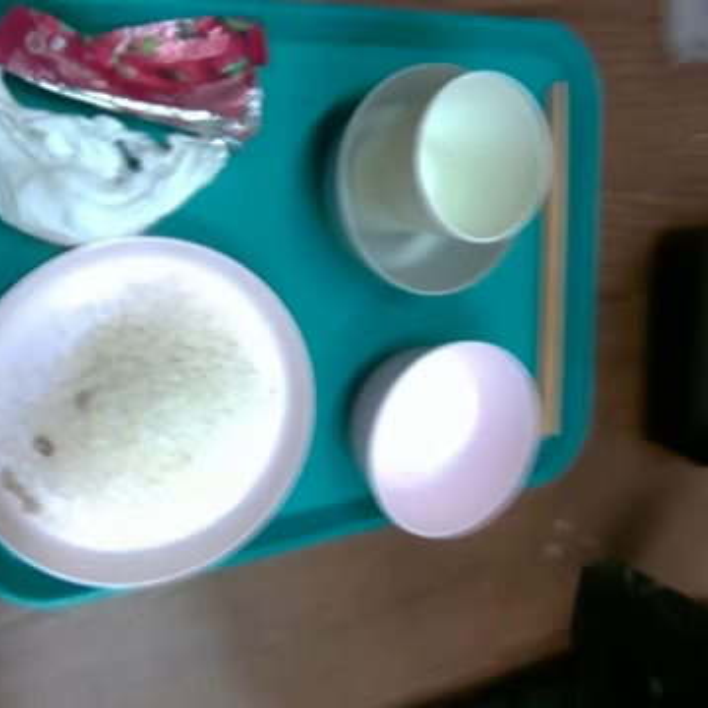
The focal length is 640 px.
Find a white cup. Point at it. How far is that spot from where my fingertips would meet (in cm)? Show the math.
Where the fingertips would meet: at (264, 581), depth ≈ 9.5 cm
White cup: at (455, 164), depth ≈ 29.6 cm
Ahead = object depth - fingertip depth = 29.6 - 9.5 = 20.1 cm
Right of the fingertips ≈ 8.6 cm
Down from the fingertips ≈ -12.3 cm
Distance = sqrt(ahead^2 + right^2 + down^2) = sqrt(20.1^2 + 8.6^2 + (-12.3)^2) = 25.1 cm
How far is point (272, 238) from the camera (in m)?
0.361
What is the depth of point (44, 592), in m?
0.339
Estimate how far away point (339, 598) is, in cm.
42.6
